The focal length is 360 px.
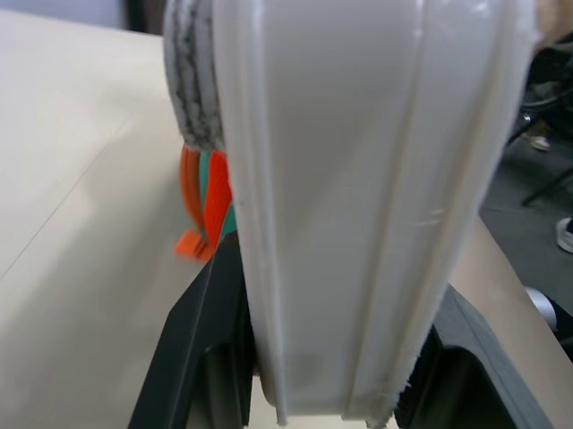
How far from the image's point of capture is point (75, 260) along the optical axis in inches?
10.13

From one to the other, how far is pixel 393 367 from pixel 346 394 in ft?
0.038

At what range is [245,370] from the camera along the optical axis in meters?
0.063

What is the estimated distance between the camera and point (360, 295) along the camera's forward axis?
2.26 inches

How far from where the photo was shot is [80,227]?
0.919ft

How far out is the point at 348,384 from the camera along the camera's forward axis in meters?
0.065

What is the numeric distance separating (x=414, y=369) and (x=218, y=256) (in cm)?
4.3

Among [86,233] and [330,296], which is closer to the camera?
[330,296]

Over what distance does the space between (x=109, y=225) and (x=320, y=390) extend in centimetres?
26.8

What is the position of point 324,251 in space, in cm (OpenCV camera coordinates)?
(0.6, 0.6, 5.6)

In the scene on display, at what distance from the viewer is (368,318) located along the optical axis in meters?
0.058

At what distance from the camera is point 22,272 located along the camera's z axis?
0.795 feet

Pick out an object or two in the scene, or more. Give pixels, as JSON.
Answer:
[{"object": "white box", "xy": [349, 196]}]

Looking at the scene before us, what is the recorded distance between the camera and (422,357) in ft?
0.200

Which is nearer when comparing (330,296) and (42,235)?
(330,296)

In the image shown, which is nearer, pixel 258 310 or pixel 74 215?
pixel 258 310

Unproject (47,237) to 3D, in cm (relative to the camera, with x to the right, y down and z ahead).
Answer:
(-18.3, 1.6, 26.7)
